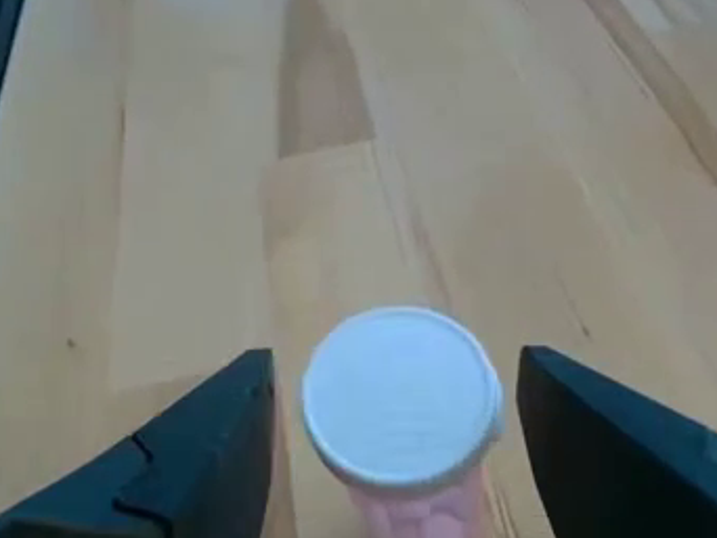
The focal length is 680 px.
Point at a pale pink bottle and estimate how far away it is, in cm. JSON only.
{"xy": [401, 386], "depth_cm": 9.2}
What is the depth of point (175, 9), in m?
0.277
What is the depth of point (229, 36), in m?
0.259
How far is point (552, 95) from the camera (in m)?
0.211
